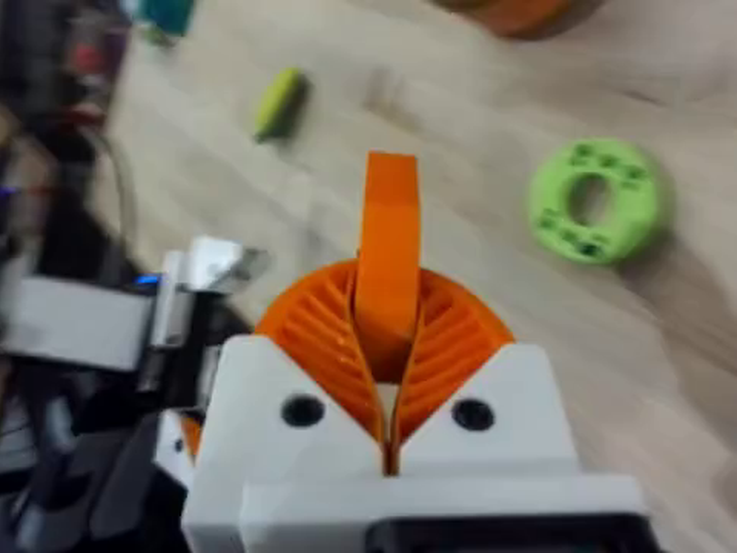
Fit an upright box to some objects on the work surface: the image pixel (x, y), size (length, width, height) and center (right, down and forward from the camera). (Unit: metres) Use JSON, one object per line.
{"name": "green ring", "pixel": [636, 211], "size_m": [0.088, 0.086, 0.021], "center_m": [0.161, -0.050, 0.393]}

